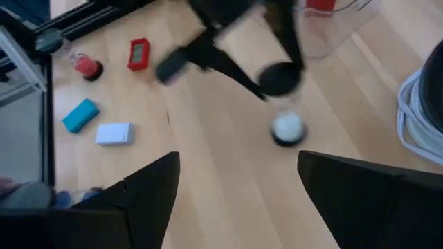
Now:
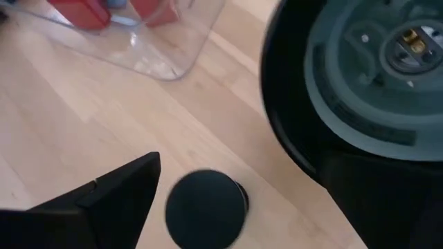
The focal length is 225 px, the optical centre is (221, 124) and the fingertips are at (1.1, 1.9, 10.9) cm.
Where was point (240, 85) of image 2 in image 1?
[363, 79]
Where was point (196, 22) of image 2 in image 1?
[344, 23]
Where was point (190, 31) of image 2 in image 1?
[339, 28]
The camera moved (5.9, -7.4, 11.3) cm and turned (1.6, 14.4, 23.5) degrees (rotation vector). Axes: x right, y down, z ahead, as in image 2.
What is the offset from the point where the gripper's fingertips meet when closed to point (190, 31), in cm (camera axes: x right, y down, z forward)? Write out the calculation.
Same point in image 1: (339, 28)
Lens distortion: small
With the camera's turn undone = (339, 28) rotated by (-1.6, -14.4, -23.5) degrees = (233, 17)
Parallax in x = 233 − 190 = 43 px
Pixels from centre = 233 − 221 = 12 px
Depth = (focal length × move right − pixels from centre × move ahead) / parallax = (225 × 5.9 − 12 × 11.3) / 43 = (1327.5 − 135.6) / 43 = 1191.9 / 43 = 27.7 cm
Right of the camera ≈ -3.9 cm
Down from the camera ≈ -11.6 cm
From the fingertips = (right, down, depth) − fingertips = (-3.9, -11.6, 27.7) − (1.1, 1.9, 10.9) = (-5.0, -13.5, 16.8) cm
Between the fingers? no
